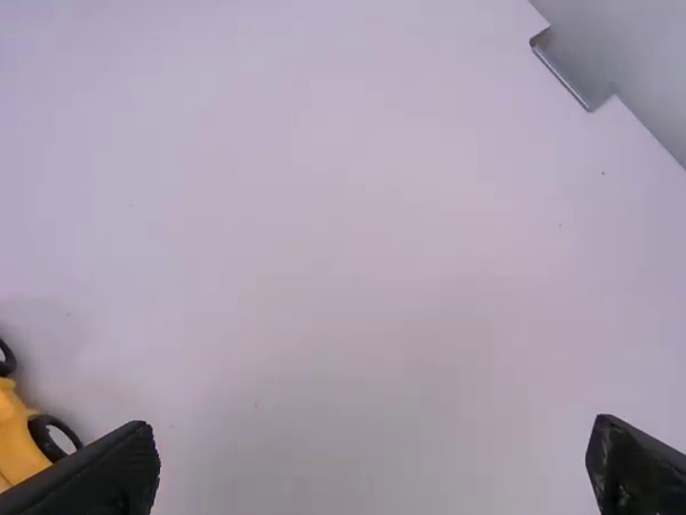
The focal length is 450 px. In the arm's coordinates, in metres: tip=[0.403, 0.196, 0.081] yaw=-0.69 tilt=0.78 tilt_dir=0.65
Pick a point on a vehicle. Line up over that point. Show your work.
Vehicle: at (20, 441)
Spot straight below the gripper: (313, 432)
Offset right in the picture ~ -0.105 m
Offset up in the picture ~ -0.002 m
Picture right, in the arm's axes = (cos(yaw), sin(yaw)) = (cos(-0.69), sin(-0.69)) = (0.771, -0.637)
Picture up, in the arm's axes = (-sin(yaw), cos(yaw)) = (0.637, 0.771)
Move = offset right * picture right + offset up * picture up = -0.105 * (0.771, -0.637) + (-0.002) * (0.637, 0.771) = (-0.082, 0.065) m
Target = tip + move = (0.403, 0.196) + (-0.082, 0.065) = (0.321, 0.261) m
Length of the move = sqrt((-0.082)**2 + 0.065**2) = 0.105 m
Lined up before the move (within 0.02 m)? 0.105 >= 0.02, so no
